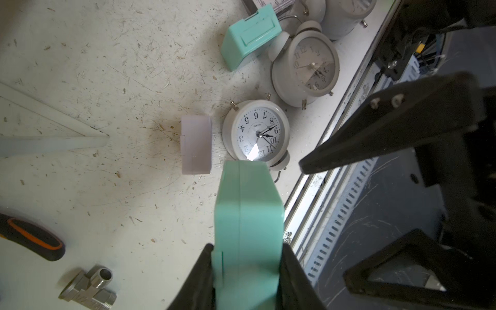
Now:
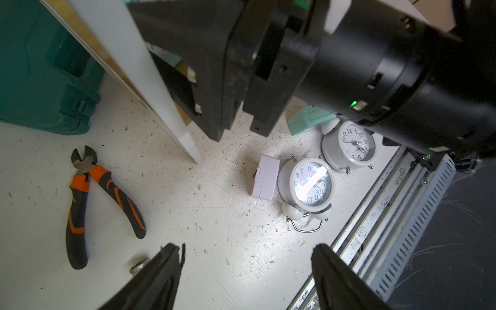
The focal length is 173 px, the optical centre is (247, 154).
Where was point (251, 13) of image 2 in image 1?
moved
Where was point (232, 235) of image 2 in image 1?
[181, 214]
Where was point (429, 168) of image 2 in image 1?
[394, 77]
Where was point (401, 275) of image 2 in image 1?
[360, 195]
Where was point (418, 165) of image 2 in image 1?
[383, 76]
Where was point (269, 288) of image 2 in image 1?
hidden
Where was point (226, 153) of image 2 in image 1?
[143, 119]
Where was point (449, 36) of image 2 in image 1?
moved
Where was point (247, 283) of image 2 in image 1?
hidden
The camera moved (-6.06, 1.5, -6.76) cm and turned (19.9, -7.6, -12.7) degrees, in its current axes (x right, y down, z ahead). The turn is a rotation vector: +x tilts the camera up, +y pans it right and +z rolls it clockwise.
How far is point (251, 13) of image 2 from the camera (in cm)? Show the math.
Match in image 1: it moved, so can't triangulate
Estimated depth ≈ 6.7 cm
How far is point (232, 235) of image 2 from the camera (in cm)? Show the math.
Match in image 1: (181, 214)
Lens distortion: small, but non-square pixels can throw off triangulation
Estimated depth ≈ 28.1 cm
